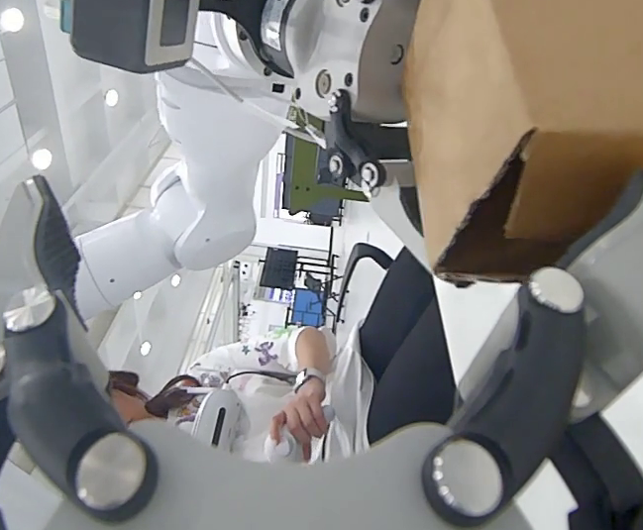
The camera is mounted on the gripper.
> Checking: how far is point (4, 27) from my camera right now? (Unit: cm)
About 420.7 centimetres from the camera.
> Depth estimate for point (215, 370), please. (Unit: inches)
Roughly 42.0 inches from the viewpoint.
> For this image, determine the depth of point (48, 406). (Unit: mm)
The camera is 69 millimetres from point (48, 406).
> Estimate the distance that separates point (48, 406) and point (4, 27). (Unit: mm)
My estimate is 5750 millimetres.
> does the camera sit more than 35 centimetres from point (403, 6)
No.
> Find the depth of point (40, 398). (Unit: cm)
The depth is 7.0 centimetres.
